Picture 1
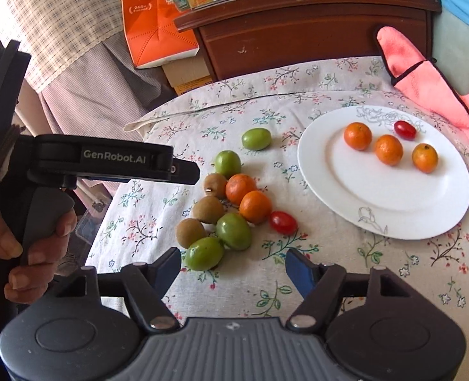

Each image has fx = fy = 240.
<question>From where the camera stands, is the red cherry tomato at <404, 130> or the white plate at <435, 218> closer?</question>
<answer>It's the white plate.</answer>
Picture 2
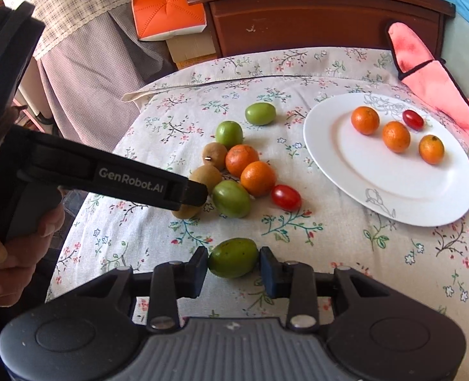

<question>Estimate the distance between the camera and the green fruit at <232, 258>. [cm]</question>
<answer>I'd estimate 13.4 cm.</answer>
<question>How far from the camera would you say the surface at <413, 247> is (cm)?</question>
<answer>The depth is 14.9 cm.</answer>
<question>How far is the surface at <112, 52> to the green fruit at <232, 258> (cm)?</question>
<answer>They're about 56.0 cm apart.</answer>
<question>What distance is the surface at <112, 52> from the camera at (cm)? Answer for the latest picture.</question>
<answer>44.5 cm or so.</answer>
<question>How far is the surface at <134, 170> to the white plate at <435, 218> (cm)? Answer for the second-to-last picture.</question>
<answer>Around 24.2 cm.</answer>
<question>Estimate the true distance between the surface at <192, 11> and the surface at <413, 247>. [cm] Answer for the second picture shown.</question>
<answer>55.9 cm</answer>
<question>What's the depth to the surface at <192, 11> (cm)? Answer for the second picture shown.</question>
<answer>About 40.6 cm.</answer>
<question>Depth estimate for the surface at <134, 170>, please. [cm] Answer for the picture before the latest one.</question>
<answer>The surface at <134, 170> sits about 12.4 cm away.</answer>
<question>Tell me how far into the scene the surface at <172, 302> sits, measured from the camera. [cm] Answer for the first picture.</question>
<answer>19.6 cm, roughly.</answer>
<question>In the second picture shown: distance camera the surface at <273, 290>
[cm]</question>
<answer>9.4 cm.</answer>
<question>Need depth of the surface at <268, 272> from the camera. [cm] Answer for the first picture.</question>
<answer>It's 19.1 cm away.</answer>
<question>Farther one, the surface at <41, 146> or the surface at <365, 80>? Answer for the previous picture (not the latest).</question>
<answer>The surface at <365, 80> is further.</answer>
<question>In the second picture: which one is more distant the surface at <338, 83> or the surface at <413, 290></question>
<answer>The surface at <338, 83> is further.</answer>
